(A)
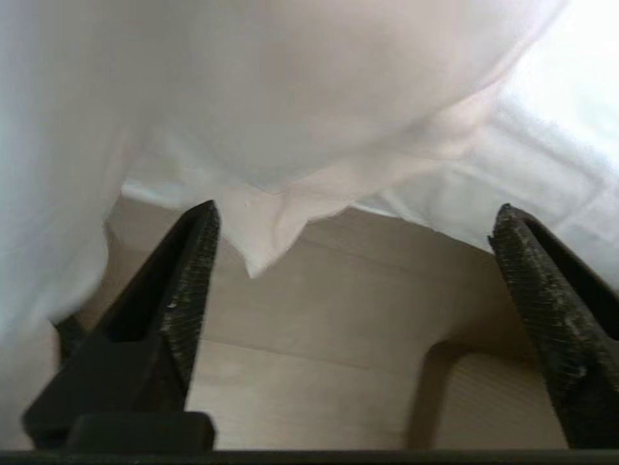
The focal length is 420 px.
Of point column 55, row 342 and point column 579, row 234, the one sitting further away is point column 55, row 342.
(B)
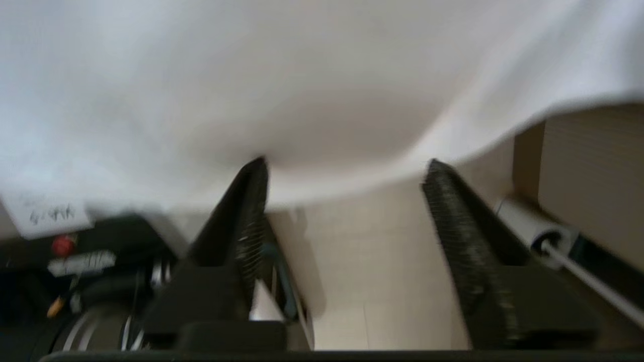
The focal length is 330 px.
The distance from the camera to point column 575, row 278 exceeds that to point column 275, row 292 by 9.9 cm.
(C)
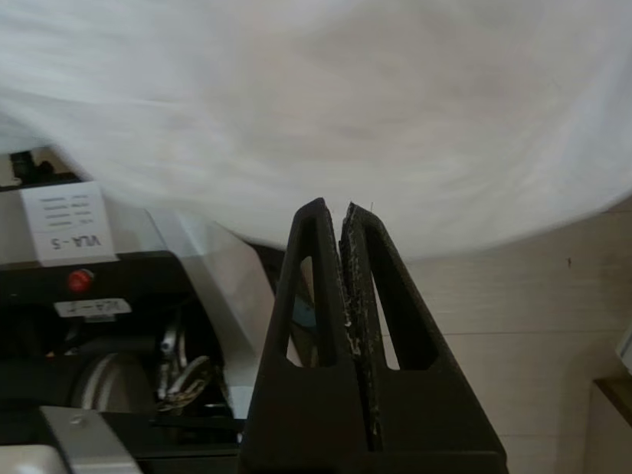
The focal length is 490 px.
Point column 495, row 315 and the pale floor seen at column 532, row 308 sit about 6.4 cm from each other.
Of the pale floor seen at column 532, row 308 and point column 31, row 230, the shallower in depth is point column 31, row 230.
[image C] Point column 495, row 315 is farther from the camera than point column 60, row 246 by 26.3 cm.
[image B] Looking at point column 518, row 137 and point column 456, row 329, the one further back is point column 456, row 329.
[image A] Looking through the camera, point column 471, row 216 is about 32.3 cm away.
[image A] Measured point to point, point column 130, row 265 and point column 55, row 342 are 24.8 cm apart.
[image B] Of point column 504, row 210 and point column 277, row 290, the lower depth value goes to point column 277, row 290.
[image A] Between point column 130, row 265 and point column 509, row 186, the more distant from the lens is point column 130, row 265.
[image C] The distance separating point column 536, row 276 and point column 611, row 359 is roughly 22.0 cm.
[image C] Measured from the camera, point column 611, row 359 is 89.2 cm away.
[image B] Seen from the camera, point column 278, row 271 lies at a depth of 56.1 cm.
